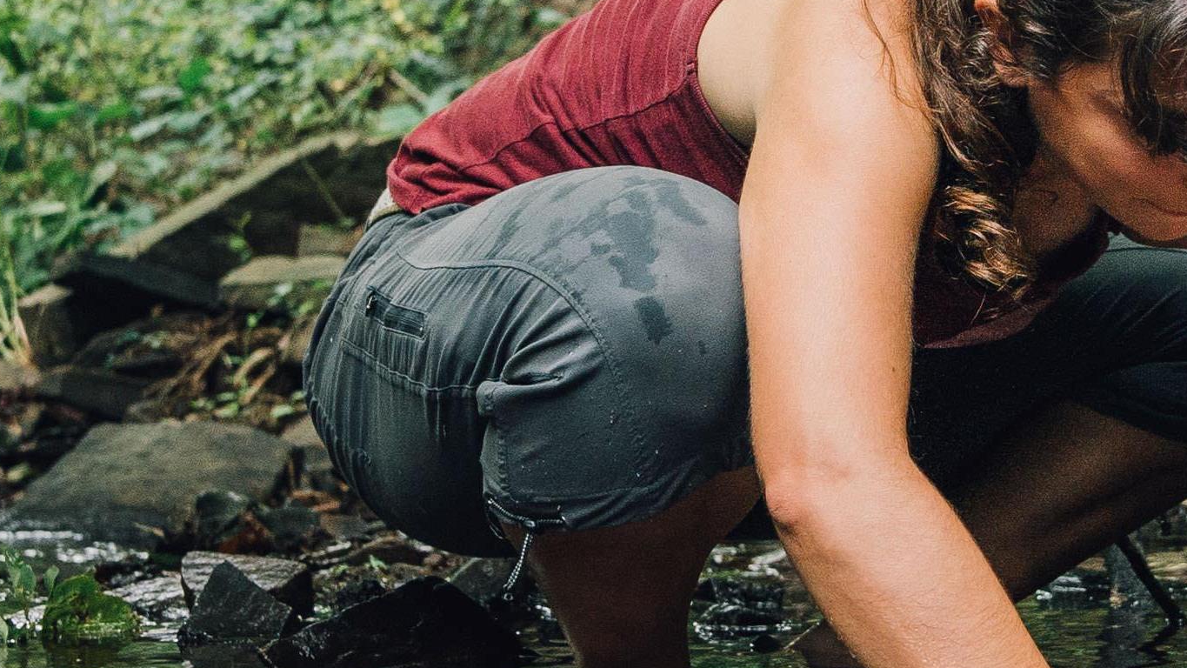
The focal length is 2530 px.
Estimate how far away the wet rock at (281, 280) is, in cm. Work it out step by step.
Edge pixels: (219, 282), (334, 282)
True span ≈ 28.6 cm
Apparent span = 334 - 219 = 115 px
Depth = focal length · true span / apparent span = 2530 · 28.6 / 115 = 629.2 cm
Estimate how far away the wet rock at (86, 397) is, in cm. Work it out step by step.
Edge pixels: (38, 376), (133, 408)
True span ≈ 24.0 cm
Apparent span = √((133 - 38)² + (408 - 376)²) = 100 px
Depth = focal length · true span / apparent span = 2530 · 24.0 / 100 = 607.2 cm
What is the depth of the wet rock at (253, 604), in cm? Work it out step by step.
Edge pixels: (193, 603), (311, 603)
True span ≈ 17.9 cm
Apparent span = 311 - 193 = 118 px
Depth = focal length · true span / apparent span = 2530 · 17.9 / 118 = 383.8 cm
